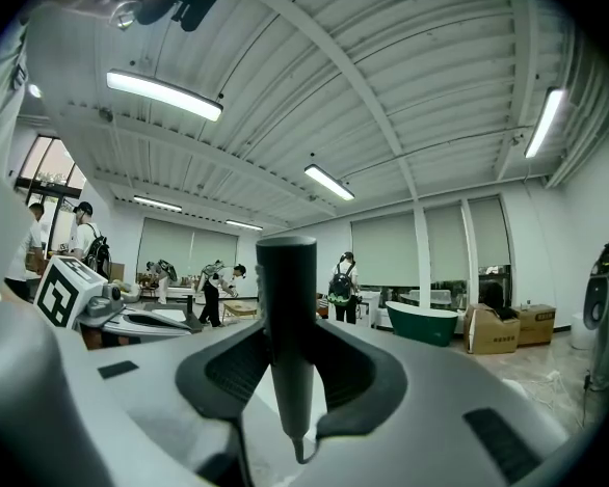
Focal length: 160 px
<question>Estimate the real-world distance between the spot at column 415, row 337 and the spot at column 418, row 308. A rough figure will do.</question>
<answer>I'd say 0.5 meters.</answer>
<question>Which is at a greater distance from the camera, the spot at column 356, row 149 or the spot at column 252, row 249?</question>
<answer>The spot at column 252, row 249 is more distant.</answer>
<question>Need the farther of the spot at column 165, row 280 and the spot at column 418, row 308 from the camera.</question>
<answer>The spot at column 165, row 280 lies farther out.</answer>
<question>For the log: distance between the spot at column 320, row 235 and the spot at column 161, row 286? A rough figure will do.</question>
<answer>~4.5 meters</answer>
<question>The spot at column 415, row 337 — depth? A rough figure will do.</question>
<answer>Looks like 1.9 meters.</answer>
<question>Give the depth of the spot at column 161, row 286 relative to the camera. A rough figure will do.</question>
<answer>Roughly 3.0 meters from the viewpoint.</answer>
<question>Find the distance between the spot at column 320, row 235 and the camera. A rough figure will do.</question>
<answer>I'd estimate 4.4 meters.</answer>
<question>The spot at column 356, row 149 is how far from the spot at column 165, row 280? A rough figure will do.</question>
<answer>Roughly 4.9 meters.</answer>
